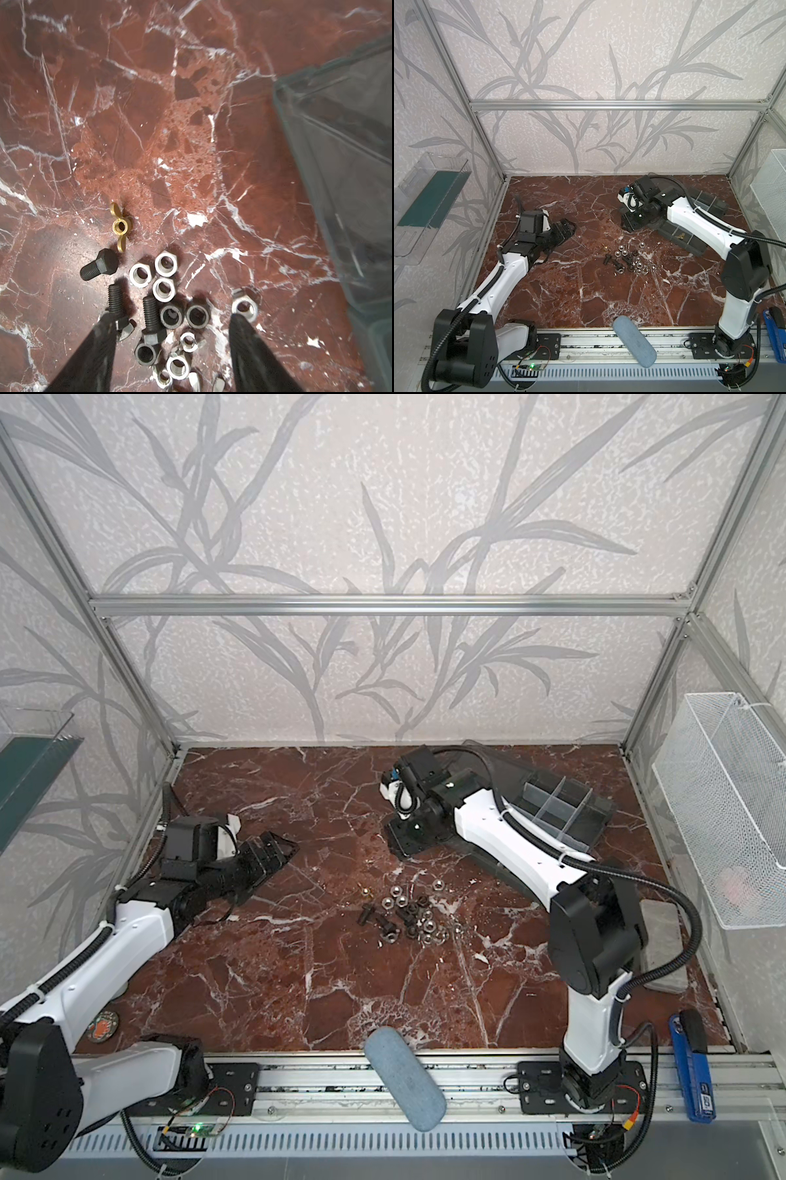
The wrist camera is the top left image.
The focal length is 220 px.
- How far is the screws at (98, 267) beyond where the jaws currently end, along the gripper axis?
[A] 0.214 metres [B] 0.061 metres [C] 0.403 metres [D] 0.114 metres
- [D] 0.114 metres
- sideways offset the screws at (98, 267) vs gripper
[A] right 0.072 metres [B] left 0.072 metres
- [B] left 0.072 metres
